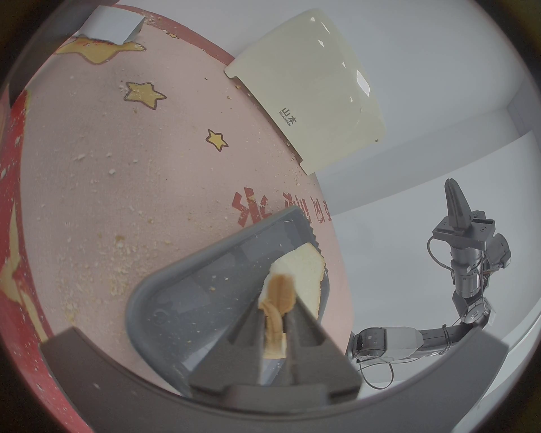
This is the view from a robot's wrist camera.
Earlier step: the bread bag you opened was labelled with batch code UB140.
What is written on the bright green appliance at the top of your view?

The appliance is cream, not bright green; it has small dark characters on it.

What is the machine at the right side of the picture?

It is a robot arm with a gripper on its end.

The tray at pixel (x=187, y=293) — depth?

approximately 2.5 inches

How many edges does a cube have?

A cube has twelve edges.

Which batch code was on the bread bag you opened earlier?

UB140

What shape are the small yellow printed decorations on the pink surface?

Five-pointed stars

